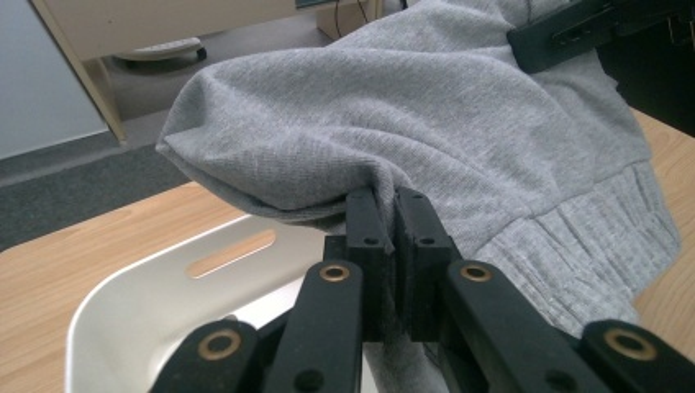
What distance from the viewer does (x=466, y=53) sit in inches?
6.53

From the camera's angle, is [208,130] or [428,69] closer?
[208,130]

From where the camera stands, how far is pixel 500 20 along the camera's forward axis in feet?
0.596

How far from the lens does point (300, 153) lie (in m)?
0.112

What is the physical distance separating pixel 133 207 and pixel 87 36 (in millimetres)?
1085

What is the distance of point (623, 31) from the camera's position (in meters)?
0.157

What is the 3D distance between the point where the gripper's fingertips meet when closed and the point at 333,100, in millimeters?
55

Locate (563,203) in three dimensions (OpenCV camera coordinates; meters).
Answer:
(0.099, 0.004, 0.163)

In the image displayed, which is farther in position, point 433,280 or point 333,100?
point 333,100

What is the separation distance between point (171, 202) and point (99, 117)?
1.169 meters

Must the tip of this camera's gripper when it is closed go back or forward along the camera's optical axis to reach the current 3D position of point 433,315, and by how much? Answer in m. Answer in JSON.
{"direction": "back", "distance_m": 0.034}

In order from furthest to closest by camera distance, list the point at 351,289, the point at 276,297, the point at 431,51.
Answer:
the point at 276,297 > the point at 431,51 > the point at 351,289

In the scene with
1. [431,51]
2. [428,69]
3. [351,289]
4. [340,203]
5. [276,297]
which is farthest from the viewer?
[276,297]

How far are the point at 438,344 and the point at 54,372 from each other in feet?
1.087

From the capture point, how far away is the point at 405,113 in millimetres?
149

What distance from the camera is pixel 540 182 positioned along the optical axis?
0.531 ft

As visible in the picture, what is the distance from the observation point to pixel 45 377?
271 millimetres

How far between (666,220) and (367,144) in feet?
0.558

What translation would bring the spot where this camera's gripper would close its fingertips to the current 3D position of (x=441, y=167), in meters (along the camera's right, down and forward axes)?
(0.026, -0.018, 0.024)

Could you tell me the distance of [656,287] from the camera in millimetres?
331

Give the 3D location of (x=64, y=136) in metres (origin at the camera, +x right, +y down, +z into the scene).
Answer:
(-1.007, -0.212, 1.251)

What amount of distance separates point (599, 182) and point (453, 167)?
92 millimetres

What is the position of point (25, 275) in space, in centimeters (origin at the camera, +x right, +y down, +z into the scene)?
(-30.0, 7.4, 32.8)

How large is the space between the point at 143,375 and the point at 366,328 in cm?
25.8

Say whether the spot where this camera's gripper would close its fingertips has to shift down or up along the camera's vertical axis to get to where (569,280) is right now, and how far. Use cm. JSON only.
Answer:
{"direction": "down", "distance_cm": 2.6}

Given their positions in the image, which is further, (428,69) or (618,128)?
(618,128)

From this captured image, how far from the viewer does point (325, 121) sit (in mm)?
136
